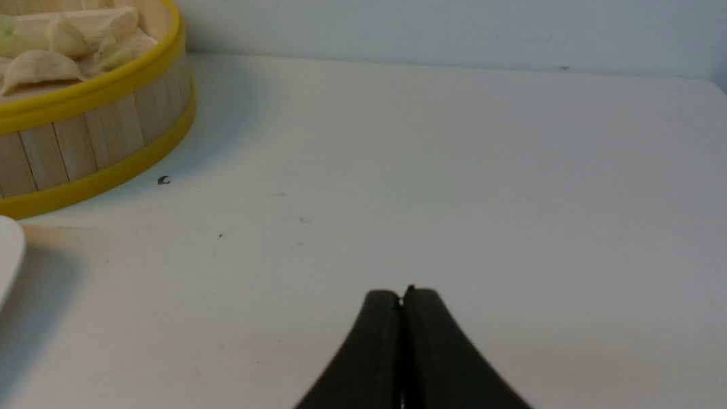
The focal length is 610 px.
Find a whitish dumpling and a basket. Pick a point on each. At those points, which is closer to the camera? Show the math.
Whitish dumpling: at (39, 66), depth: about 44.0 cm
Basket: at (36, 152), depth: about 36.1 cm
Comparison: 36.1 < 44.0
Closer: basket
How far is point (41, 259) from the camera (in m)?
0.340
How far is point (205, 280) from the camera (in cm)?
32.7
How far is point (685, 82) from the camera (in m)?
0.536
